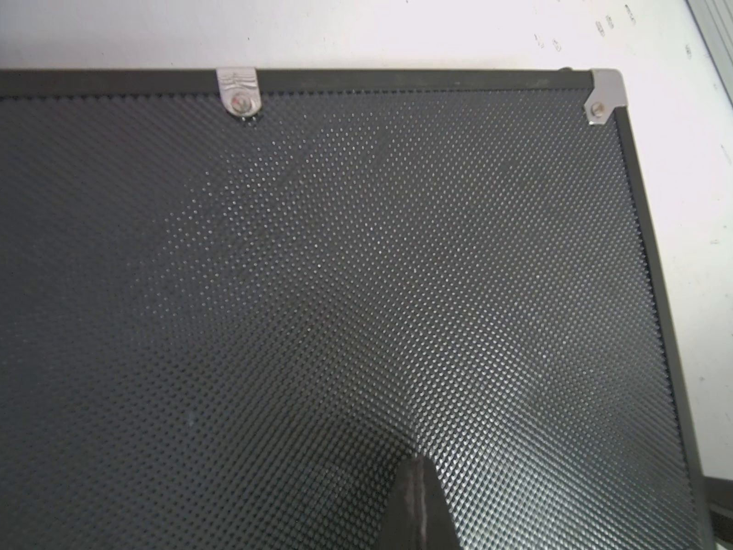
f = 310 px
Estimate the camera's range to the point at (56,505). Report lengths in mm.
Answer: 84 millimeters
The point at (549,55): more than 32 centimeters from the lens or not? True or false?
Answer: False
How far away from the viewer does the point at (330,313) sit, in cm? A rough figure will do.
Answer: 10 centimeters
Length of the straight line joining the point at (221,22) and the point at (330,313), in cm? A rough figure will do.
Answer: 14 centimeters
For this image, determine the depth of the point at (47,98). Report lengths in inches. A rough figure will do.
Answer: 4 inches
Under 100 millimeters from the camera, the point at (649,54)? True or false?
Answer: False
